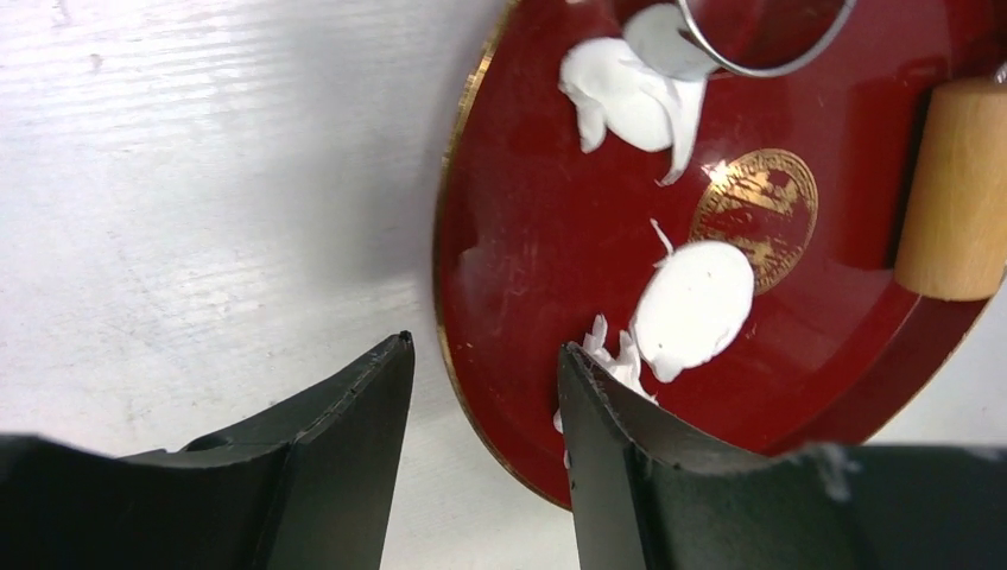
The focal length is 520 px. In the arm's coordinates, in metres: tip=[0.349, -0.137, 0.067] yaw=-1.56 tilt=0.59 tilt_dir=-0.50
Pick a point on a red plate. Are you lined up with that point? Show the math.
Red plate: pixel (546, 248)
Where the gripper would land: (452, 298)
Gap right in the picture ≈ 0.040 m
Gap up in the picture ≈ 0.013 m
Picture right, in the arm's axes = (cos(yaw), sin(yaw)) = (cos(-1.56), sin(-1.56)) = (0.011, -1.000)
Picture up, in the arm's axes = (-sin(yaw), cos(yaw)) = (1.000, 0.011)
Move = gap right × picture right + gap up × picture up = 0.040 × (0.011, -1.000) + 0.013 × (1.000, 0.011) = (0.013, -0.040) m
New position = tip + move = (0.349, -0.137) + (0.013, -0.040) = (0.362, -0.177) m
Length of the move = √(0.013² + (-0.040)²) = 0.042 m
Lined up (within 0.02 m)? 0.042 ≥ 0.02, so no
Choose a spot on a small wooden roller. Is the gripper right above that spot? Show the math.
Small wooden roller: pixel (952, 246)
Where the gripper would land: (452, 298)
Gap right in the picture ≈ 0.231 m
Gap up in the picture ≈ 0.006 m
Picture right, in the arm's axes = (cos(yaw), sin(yaw)) = (cos(-1.56), sin(-1.56)) = (0.011, -1.000)
Picture up, in the arm's axes = (-sin(yaw), cos(yaw)) = (1.000, 0.011)
Move = gap right × picture right + gap up × picture up = 0.231 × (0.011, -1.000) + 0.006 × (1.000, 0.011) = (0.009, -0.231) m
New position = tip + move = (0.349, -0.137) + (0.009, -0.231) = (0.358, -0.368) m
Length of the move = √(0.009² + (-0.231)²) = 0.231 m
Lined up (within 0.02 m)? 0.231 ≥ 0.02, so no
